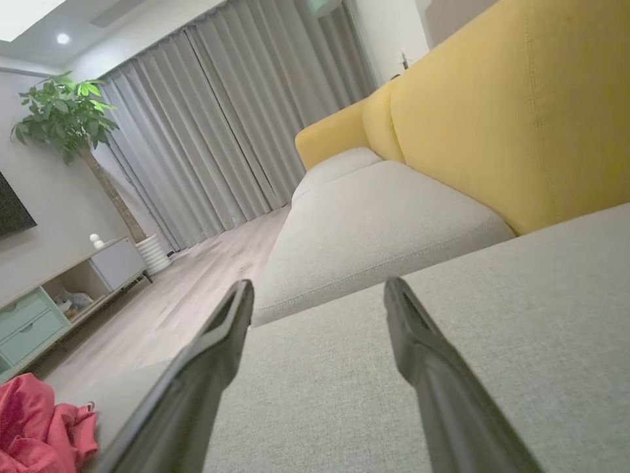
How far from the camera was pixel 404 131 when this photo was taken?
1334mm

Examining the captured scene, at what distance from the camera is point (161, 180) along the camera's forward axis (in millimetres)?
3818

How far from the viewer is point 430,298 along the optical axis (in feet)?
1.204

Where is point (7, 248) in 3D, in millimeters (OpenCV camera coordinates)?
(-2191, 83, 2245)

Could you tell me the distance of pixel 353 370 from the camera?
0.990ft

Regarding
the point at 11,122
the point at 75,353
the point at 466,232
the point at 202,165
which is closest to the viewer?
the point at 466,232

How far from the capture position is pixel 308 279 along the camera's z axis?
2.161 ft

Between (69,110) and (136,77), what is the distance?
907 millimetres

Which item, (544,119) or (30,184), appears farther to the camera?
(30,184)

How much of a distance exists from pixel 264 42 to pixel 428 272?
11.827ft

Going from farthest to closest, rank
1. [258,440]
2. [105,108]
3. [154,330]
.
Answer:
[105,108], [154,330], [258,440]

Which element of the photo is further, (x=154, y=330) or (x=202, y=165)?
(x=202, y=165)

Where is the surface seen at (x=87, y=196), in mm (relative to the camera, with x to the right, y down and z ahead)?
(-2194, -381, 3135)

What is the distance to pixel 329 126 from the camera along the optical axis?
2.840 metres

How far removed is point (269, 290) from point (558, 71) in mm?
605

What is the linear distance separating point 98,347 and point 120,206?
1.652 m

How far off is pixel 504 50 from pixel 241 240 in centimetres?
273.7

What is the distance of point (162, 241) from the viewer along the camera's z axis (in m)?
4.006

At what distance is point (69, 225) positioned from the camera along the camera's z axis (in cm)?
280.6

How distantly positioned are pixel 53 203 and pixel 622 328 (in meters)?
3.531

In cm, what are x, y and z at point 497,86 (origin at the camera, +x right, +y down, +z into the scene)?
(29.4, -24.1, 53.7)

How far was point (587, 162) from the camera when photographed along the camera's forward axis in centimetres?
48.7

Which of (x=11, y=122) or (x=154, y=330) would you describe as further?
(x=11, y=122)
